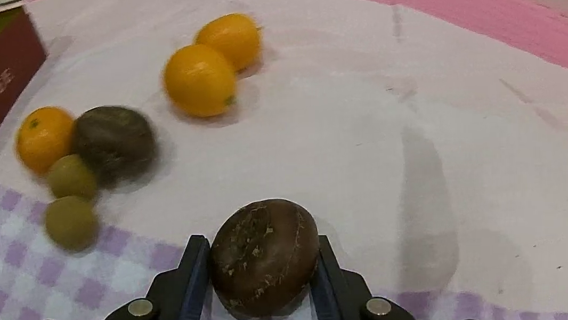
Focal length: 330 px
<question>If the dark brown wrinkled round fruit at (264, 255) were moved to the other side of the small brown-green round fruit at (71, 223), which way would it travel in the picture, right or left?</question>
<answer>Left</answer>
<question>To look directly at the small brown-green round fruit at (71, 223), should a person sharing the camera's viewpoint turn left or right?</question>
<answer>Left</answer>
